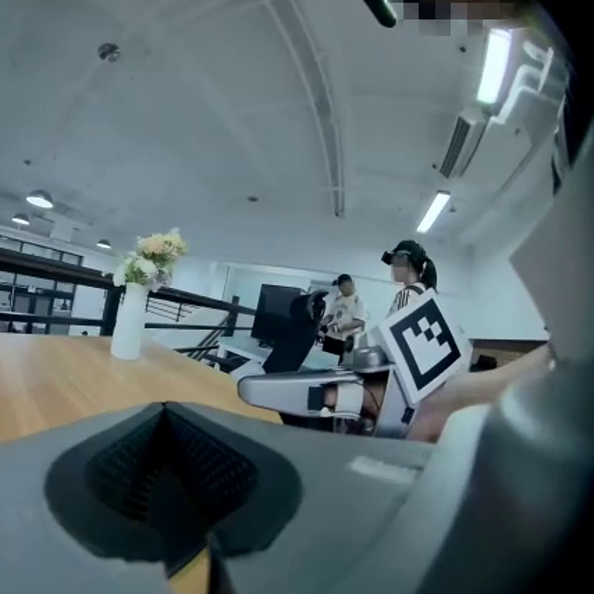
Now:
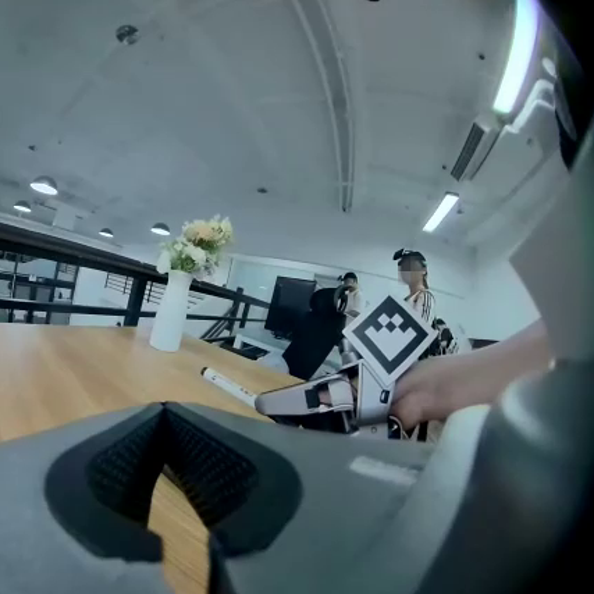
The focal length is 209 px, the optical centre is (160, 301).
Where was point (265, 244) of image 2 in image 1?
[259, 251]
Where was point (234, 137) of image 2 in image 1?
[222, 147]
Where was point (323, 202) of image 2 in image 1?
[315, 208]
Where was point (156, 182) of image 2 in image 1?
[150, 194]
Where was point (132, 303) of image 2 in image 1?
[107, 314]
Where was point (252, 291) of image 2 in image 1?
[246, 300]
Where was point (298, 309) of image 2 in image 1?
[282, 316]
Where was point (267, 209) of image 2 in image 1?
[260, 217]
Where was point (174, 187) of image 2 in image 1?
[167, 198]
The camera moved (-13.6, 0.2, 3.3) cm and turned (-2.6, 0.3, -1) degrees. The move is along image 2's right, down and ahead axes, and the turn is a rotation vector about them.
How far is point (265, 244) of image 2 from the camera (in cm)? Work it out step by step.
Match in image 1: (259, 251)
Lens distortion: too large to triangulate
Depth: about 468.1 cm
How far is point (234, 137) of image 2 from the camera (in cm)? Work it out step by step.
Match in image 1: (222, 147)
Lens distortion: too large to triangulate
Depth: about 274.4 cm
